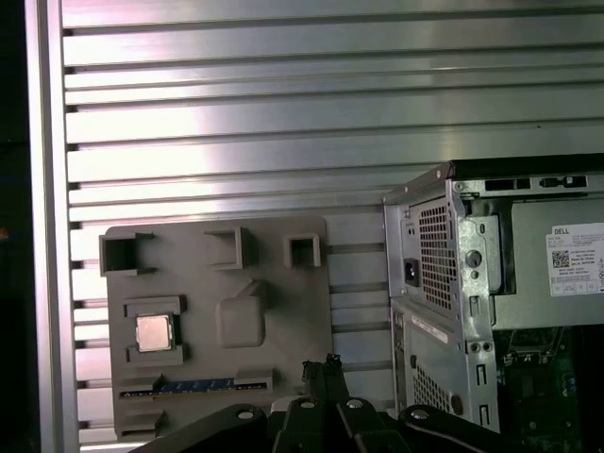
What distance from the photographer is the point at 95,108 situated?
380mm

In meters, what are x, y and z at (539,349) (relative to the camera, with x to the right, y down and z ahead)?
(0.230, 0.115, 0.358)

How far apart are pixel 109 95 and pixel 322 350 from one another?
0.338 m

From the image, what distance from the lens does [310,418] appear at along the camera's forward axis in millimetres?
100

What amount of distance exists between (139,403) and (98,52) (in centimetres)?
35.7

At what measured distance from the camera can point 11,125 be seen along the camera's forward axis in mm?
1184

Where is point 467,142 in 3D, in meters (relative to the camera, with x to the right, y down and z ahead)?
(0.172, -0.093, 0.387)

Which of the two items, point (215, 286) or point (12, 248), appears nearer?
point (215, 286)

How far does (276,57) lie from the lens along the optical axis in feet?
1.264

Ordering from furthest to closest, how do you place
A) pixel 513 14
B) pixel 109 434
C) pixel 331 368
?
pixel 513 14 → pixel 109 434 → pixel 331 368

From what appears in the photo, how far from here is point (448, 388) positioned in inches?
9.11

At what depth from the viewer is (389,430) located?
91 mm

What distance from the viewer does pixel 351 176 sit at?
38.2 centimetres

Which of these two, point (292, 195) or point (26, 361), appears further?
point (26, 361)

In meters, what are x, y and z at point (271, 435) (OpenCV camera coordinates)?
(-0.009, 0.058, 0.105)

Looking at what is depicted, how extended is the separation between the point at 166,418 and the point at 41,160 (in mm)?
287

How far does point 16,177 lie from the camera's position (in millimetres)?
1198

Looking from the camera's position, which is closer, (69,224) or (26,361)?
(69,224)

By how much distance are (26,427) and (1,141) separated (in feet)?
2.988

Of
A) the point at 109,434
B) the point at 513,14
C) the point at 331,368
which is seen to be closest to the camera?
the point at 331,368

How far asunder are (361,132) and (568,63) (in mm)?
235

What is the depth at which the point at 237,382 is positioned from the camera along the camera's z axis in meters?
0.345

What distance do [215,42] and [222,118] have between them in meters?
0.080
